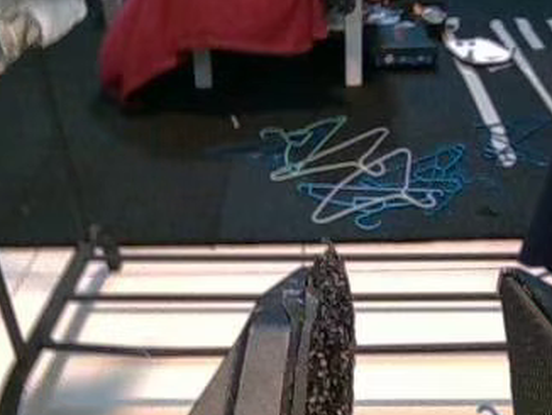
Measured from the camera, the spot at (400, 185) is 149.8 cm away.
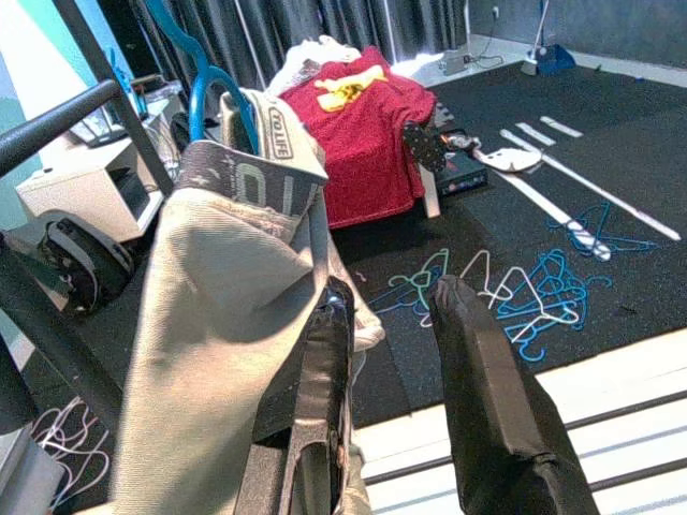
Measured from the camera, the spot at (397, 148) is 123.1 cm away.
